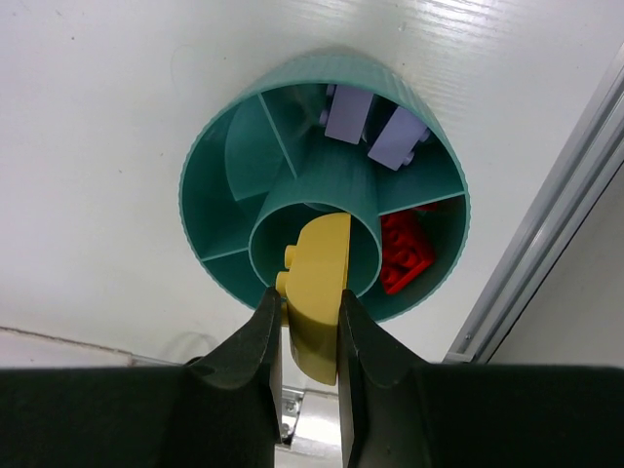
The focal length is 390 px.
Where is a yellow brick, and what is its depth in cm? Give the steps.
Pixel: (320, 263)
Opposite edges: (304, 372), (316, 218)
Size in the image = sqrt((316 - 304)**2 + (372 - 218)**2) = 154 px
Actual size ~ 5.9 cm
Distance from the camera = focal length * actual size / size in the image = 390 * 5.9 / 154 = 14.9 cm
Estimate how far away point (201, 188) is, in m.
0.219
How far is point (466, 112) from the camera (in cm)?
24.8
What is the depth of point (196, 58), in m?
0.247
